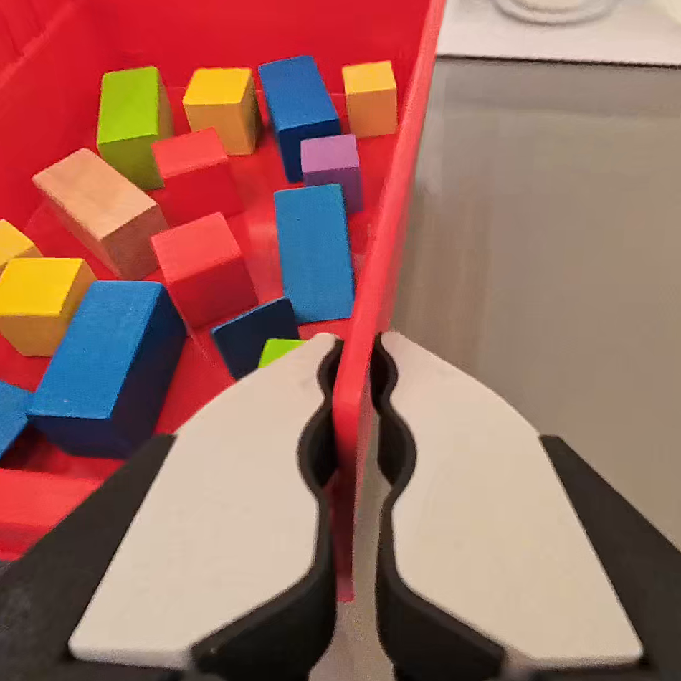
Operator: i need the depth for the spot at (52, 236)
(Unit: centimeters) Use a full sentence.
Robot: The depth of the spot at (52, 236) is 28.2 cm.
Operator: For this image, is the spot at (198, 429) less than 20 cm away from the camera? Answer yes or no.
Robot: Yes.
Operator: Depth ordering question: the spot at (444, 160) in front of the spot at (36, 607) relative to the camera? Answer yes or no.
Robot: No.
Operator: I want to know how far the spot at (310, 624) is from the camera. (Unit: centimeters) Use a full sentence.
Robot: Looking through the camera, the spot at (310, 624) is about 6.9 cm away.
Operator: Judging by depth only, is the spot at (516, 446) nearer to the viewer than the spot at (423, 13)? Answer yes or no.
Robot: Yes.
